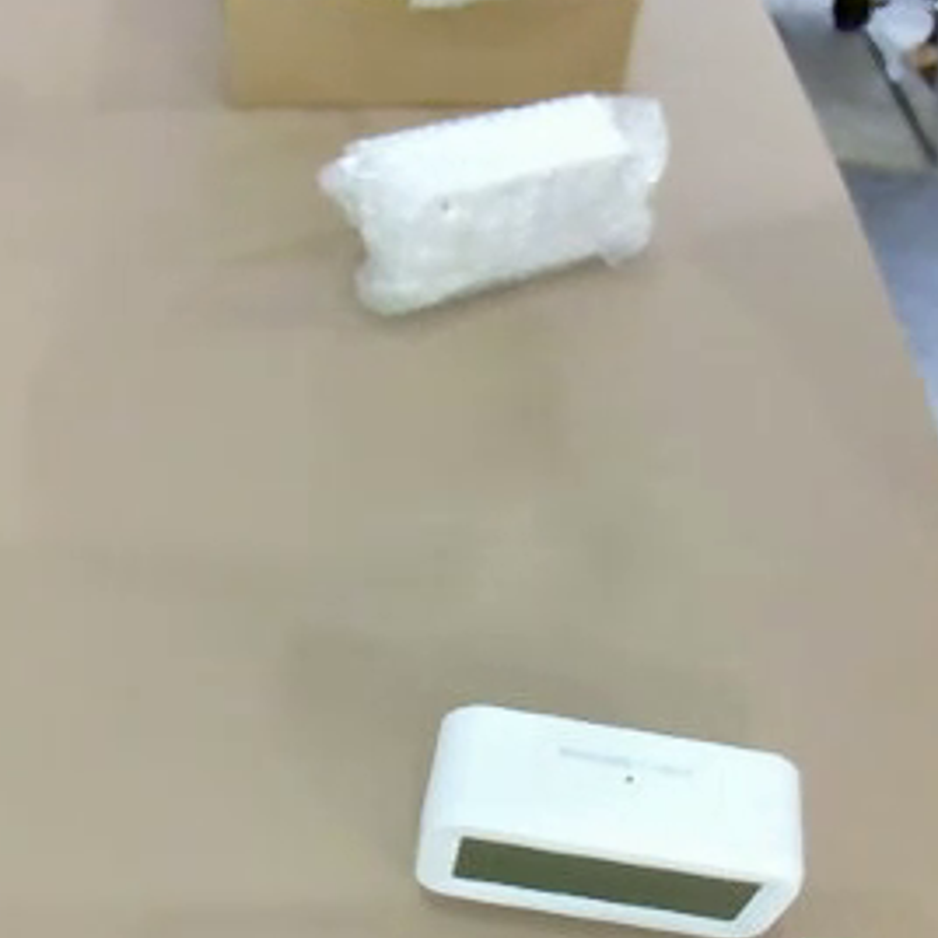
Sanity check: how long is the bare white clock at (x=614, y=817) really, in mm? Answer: 134 mm
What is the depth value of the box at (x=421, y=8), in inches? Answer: 26.4 in
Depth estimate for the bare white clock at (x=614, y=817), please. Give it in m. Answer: 0.429 m
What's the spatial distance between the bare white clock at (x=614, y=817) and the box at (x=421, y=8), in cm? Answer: 48.9 cm
